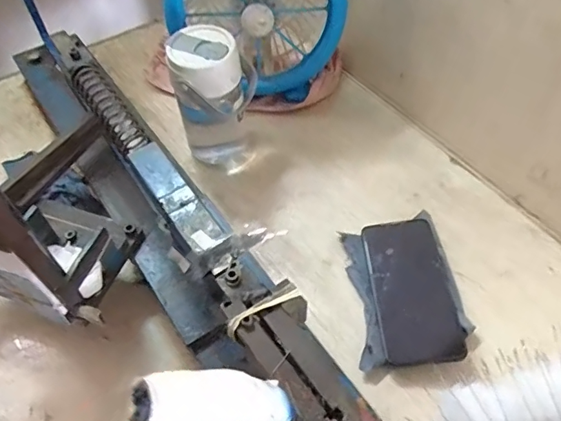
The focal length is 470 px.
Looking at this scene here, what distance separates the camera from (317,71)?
2.149 ft

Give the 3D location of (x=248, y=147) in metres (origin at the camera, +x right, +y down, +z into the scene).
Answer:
(-0.042, -0.084, 0.624)

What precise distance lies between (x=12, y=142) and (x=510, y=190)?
67.2 cm

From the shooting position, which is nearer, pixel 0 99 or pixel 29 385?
pixel 29 385

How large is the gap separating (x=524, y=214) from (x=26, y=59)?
713 mm

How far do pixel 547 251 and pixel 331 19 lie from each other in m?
0.385

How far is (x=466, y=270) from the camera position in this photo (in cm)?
51.5

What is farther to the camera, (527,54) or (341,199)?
(341,199)

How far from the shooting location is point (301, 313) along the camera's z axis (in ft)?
1.064

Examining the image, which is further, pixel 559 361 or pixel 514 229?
pixel 514 229

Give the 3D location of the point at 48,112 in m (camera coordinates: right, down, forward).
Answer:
(-0.326, -0.139, 0.658)

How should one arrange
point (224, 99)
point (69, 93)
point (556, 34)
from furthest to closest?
point (69, 93) > point (224, 99) > point (556, 34)

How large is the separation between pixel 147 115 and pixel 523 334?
543mm

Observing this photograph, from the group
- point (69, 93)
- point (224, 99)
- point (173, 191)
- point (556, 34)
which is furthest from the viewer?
point (69, 93)

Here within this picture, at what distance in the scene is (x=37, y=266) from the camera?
356mm

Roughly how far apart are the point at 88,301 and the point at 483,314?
39.3 cm

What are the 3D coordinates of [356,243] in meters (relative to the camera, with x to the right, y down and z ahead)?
(0.087, 0.038, 0.533)

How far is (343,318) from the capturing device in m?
0.487

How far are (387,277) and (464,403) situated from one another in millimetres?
154

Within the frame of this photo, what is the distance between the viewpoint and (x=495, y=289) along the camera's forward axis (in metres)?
0.500

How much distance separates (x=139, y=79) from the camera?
2.413 ft

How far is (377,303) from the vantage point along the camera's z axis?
487 mm

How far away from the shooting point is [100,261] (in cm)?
43.5
